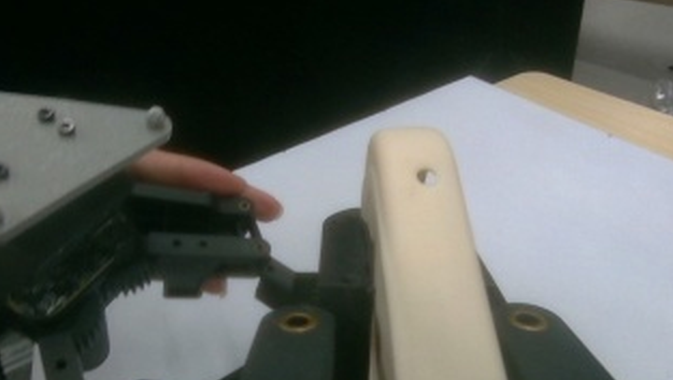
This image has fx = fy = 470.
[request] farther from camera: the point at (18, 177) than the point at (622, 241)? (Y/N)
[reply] N.
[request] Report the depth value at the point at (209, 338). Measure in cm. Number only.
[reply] 31.2
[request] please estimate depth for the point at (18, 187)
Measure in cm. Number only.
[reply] 12.5
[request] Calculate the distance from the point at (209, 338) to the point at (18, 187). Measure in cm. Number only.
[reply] 21.3
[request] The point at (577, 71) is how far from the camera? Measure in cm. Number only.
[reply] 198.5
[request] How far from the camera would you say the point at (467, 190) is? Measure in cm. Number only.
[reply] 39.3
